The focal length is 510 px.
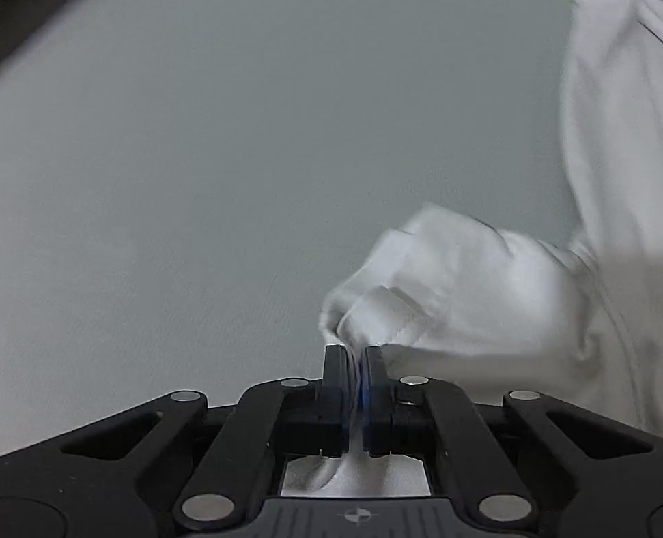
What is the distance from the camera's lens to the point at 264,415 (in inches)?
3.58

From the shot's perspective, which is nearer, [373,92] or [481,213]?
[481,213]

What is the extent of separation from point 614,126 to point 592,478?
26.2 centimetres

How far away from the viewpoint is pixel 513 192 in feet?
0.76

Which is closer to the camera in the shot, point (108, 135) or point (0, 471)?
point (0, 471)

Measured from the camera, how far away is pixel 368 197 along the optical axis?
23.8 centimetres

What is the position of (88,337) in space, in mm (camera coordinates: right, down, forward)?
(-106, 31, 204)

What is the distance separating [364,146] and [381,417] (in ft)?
0.61

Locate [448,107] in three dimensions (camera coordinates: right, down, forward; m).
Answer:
(0.066, -0.091, 0.274)

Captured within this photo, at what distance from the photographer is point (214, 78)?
1.016ft

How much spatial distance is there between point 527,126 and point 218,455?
24.8 cm

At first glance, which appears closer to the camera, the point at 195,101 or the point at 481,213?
the point at 481,213

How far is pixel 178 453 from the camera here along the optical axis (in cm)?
8.0

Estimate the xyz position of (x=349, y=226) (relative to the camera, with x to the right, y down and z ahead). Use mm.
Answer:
(8, -19, 228)

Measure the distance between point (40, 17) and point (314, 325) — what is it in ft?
1.54

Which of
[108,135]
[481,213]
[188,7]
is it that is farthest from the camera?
[188,7]

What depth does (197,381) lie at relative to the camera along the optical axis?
18.8 centimetres

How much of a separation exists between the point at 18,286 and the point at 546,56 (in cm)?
34.7

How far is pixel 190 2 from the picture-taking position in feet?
1.25

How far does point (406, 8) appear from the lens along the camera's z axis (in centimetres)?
34.6

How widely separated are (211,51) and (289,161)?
0.448ft

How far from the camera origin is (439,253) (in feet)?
0.63

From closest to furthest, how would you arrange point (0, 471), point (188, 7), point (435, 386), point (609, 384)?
point (0, 471), point (435, 386), point (609, 384), point (188, 7)
